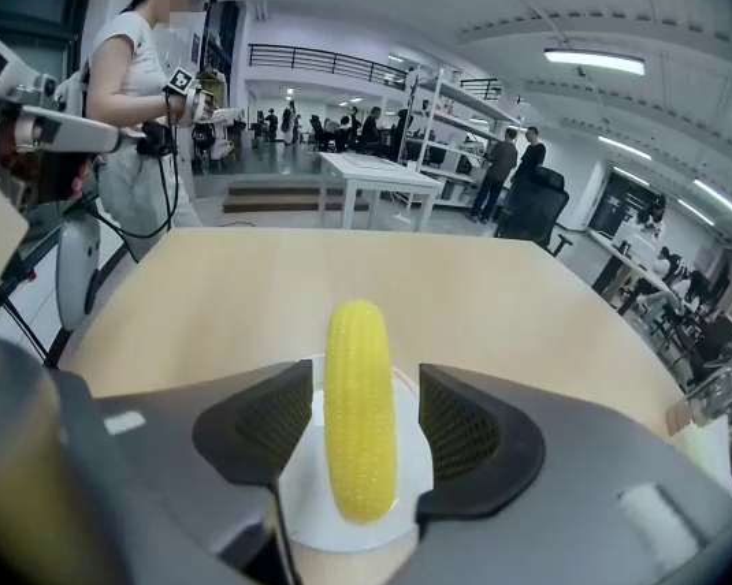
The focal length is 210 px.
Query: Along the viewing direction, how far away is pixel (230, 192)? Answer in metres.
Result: 2.108 m.
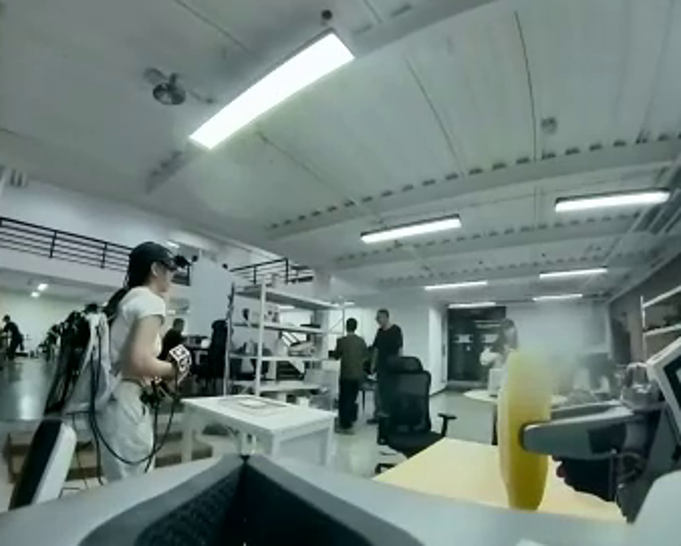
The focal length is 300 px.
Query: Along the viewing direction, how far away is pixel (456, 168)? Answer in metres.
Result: 3.025 m.
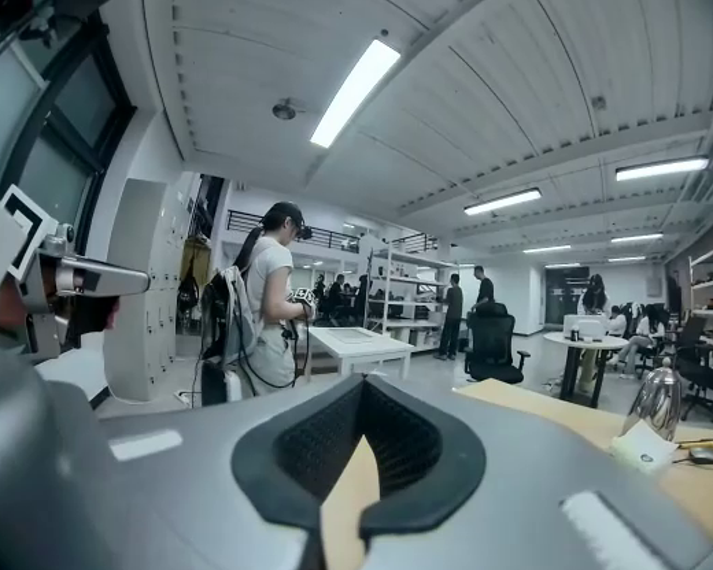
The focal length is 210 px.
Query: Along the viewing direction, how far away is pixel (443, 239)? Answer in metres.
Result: 4.558 m.
